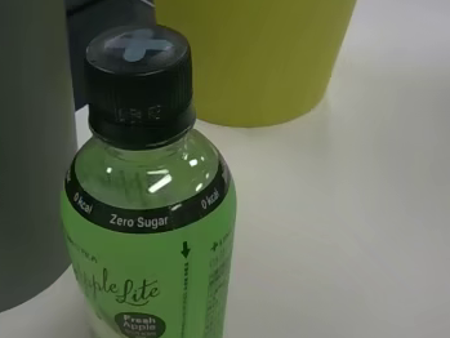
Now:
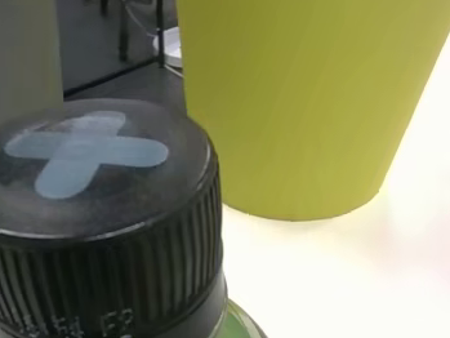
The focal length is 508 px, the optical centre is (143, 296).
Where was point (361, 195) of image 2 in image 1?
[304, 103]
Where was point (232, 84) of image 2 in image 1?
[193, 10]
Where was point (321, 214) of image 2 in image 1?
[272, 121]
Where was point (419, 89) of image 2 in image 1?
[346, 9]
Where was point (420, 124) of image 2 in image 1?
[360, 41]
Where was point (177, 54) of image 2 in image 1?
out of view
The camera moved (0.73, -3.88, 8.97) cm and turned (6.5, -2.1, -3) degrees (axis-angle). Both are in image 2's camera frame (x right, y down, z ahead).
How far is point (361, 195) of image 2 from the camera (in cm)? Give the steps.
Match in image 1: (304, 103)
Lens distortion: small
Without the rotation = (304, 103) rotated by (-6.5, 2.1, 3) degrees = (327, 173)
Parallax in x = 327 - 361 = -34 px
Pixels from centre = 327 - 143 = 184 px
Depth = (focal length × move right - pixels from centre × move ahead) / parallax = (508 × 0.73 - 184 × 8.97) / (-34) = (370.84 - 1650.48) / (-34) = -1279.64 / (-34) = 37.6 cm
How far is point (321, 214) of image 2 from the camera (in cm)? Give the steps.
Match in image 1: (272, 121)
Lens distortion: small
Without the rotation = (272, 121) rotated by (-6.5, 2.1, 3) degrees = (295, 189)
Parallax in x = 295 - 321 = -26 px
Pixels from centre = 295 - 143 = 152 px
Depth = (focal length × move right - pixels from centre × move ahead) / parallax = (508 × 0.73 - 152 × 8.97) / (-26) = (370.84 - 1363.44) / (-26) = -992.6 / (-26) = 38.2 cm
